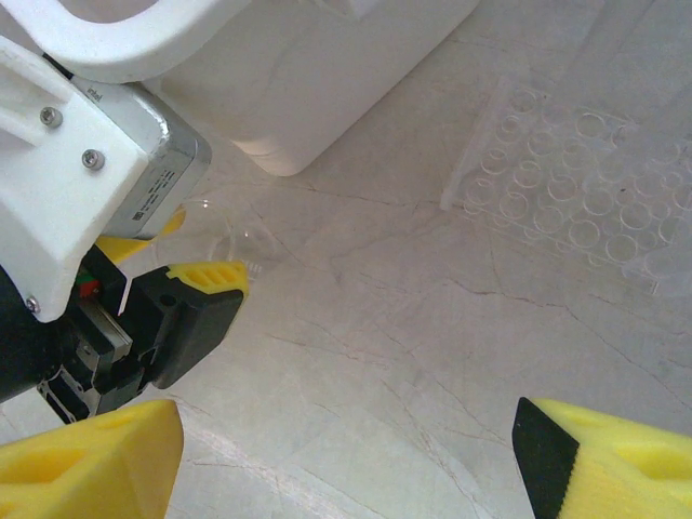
The spot at (30, 295): more than 2.8 inches from the lens or not? Answer yes or no.
Yes.
The spot at (96, 135): more than 8 inches from the lens or not? Answer yes or no.
No.
The spot at (308, 463): more than 7 inches from the lens or not? Answer yes or no.
Yes.
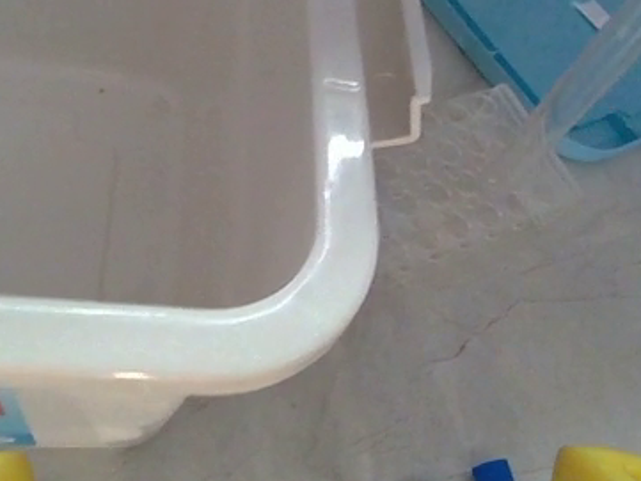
The spot at (61, 217): more than 9.5 inches from the lens or not? Answer yes or no.
Yes.
The spot at (276, 430): more than 8.6 inches from the lens or not? Answer yes or no.
Yes.
The spot at (297, 334): more than 11 inches from the lens or not? Answer yes or no.
No.
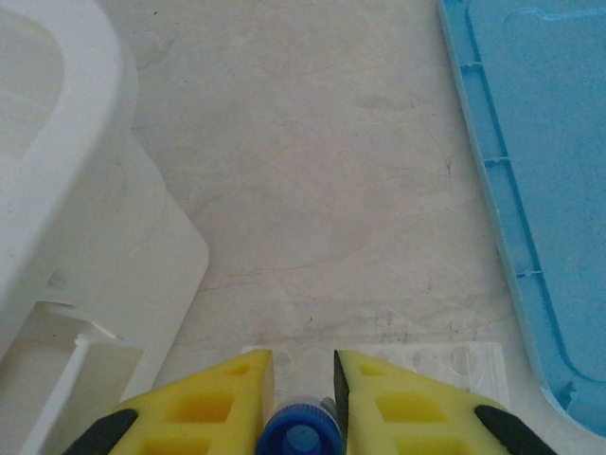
The spot at (429, 381): more than 7 inches from the lens or not? Answer yes or no.
No.
The spot at (370, 233): more than 20 inches from the lens or not? Answer yes or no.
No.
The spot at (403, 419): more than 4 inches from the lens or not? Answer yes or no.
No.
